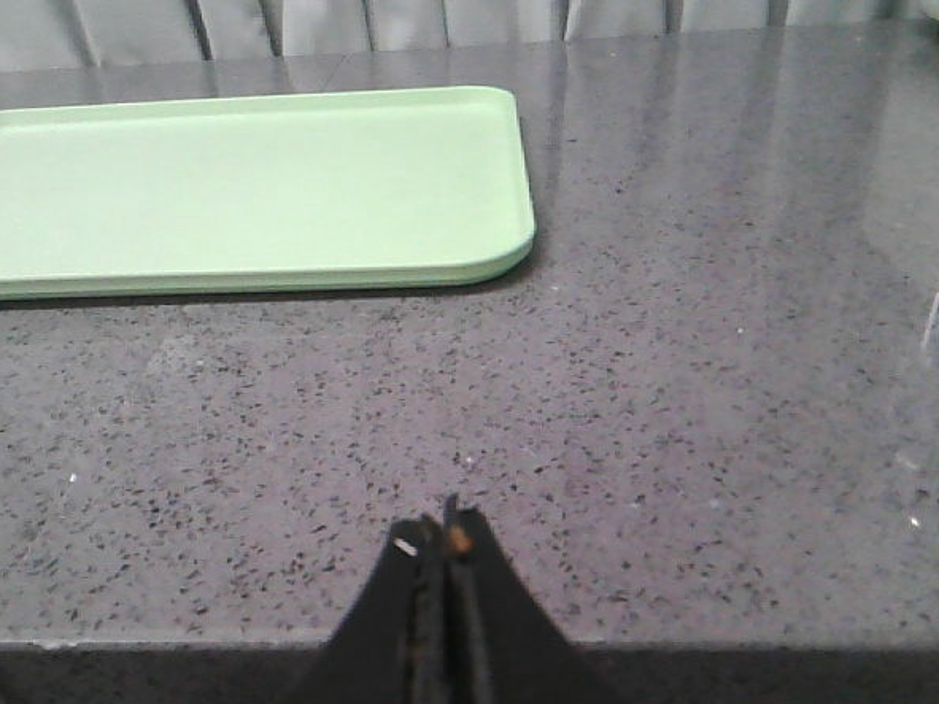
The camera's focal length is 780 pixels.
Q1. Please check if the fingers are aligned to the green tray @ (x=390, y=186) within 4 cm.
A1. Yes.

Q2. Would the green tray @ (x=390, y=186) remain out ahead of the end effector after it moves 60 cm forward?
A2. No.

